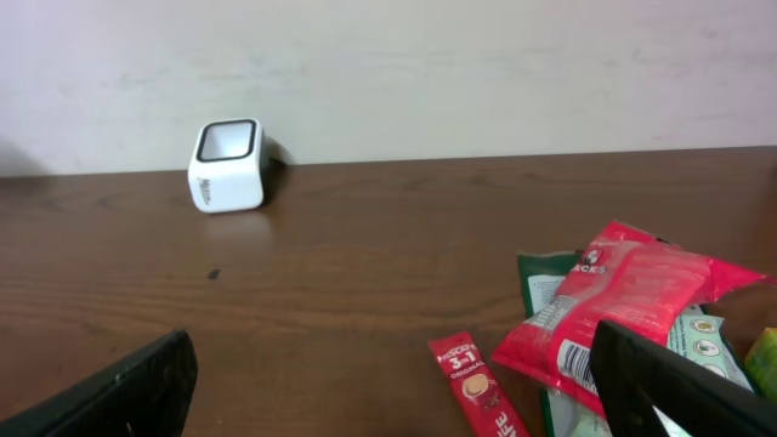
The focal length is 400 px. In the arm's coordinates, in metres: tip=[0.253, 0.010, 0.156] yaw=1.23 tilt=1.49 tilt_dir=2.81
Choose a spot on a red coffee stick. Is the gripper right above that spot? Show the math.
Red coffee stick: pixel (480, 389)
Going straight down, the gripper lands: below the picture
Error right in the picture ≈ 0.051 m
Error up in the picture ≈ 0.105 m
Picture right, in the arm's axes = (cos(yaw), sin(yaw)) = (cos(1.23), sin(1.23)) = (0.334, 0.942)
Picture up, in the arm's axes = (-sin(yaw), cos(yaw)) = (-0.942, 0.334)
Move = error right × picture right + error up × picture up = 0.051 × (0.334, 0.942) + 0.105 × (-0.942, 0.334) = (-0.082, 0.083) m
New position = tip + move = (0.253, 0.010) + (-0.082, 0.083) = (0.171, 0.093) m
Length of the move = √((-0.082)² + 0.083²) = 0.117 m
Lined up (within 0.02 m)? 0.117 ≥ 0.02, so no
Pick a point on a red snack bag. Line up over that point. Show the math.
Red snack bag: pixel (619, 305)
Going straight down, the gripper lands: below the picture
Error right in the picture ≈ 0.133 m
Error up in the picture ≈ 0.115 m
Picture right, in the arm's axes = (cos(yaw), sin(yaw)) = (cos(1.23), sin(1.23)) = (0.334, 0.942)
Picture up, in the arm's axes = (-sin(yaw), cos(yaw)) = (-0.942, 0.334)
Move = error right × picture right + error up × picture up = 0.133 × (0.334, 0.942) + 0.115 × (-0.942, 0.334) = (-0.064, 0.164) m
New position = tip + move = (0.253, 0.010) + (-0.064, 0.164) = (0.189, 0.174) m
Length of the move = √((-0.064)² + 0.164²) = 0.176 m
Already lined up (within 0.02 m)? 0.176 ≥ 0.02, so no
